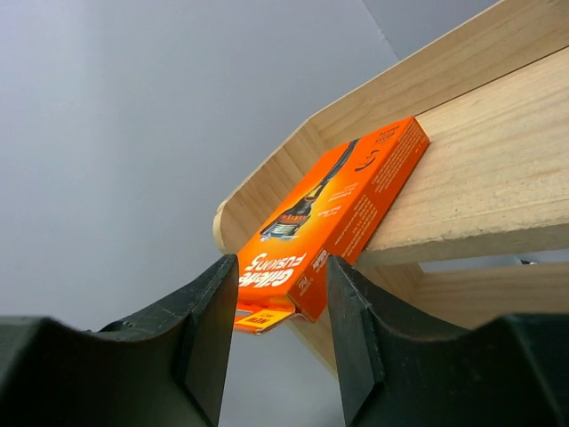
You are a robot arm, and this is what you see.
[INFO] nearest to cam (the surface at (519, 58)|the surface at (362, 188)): the surface at (362, 188)
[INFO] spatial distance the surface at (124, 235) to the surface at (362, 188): 389 mm
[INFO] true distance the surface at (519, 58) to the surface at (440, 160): 114 mm
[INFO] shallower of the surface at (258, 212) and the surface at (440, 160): the surface at (440, 160)
